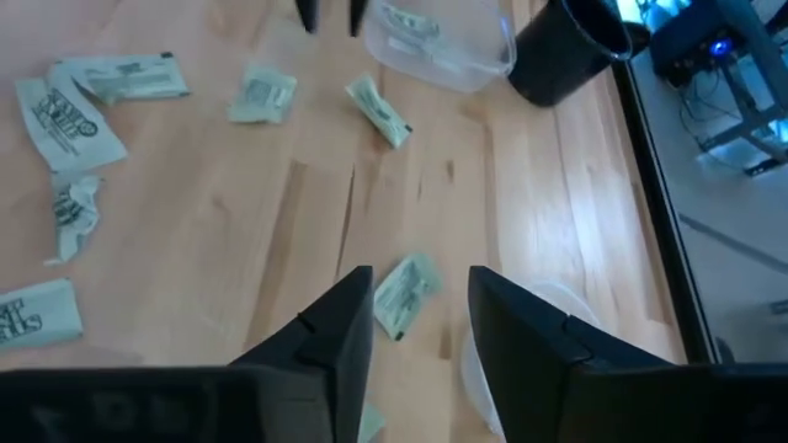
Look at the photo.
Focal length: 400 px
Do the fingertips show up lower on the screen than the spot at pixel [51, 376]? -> No.
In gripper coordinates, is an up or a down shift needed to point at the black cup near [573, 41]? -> Move the gripper up.
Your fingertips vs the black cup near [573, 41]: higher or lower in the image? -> The fingertips are lower in the image.
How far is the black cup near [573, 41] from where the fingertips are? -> That's about 35.6 cm.
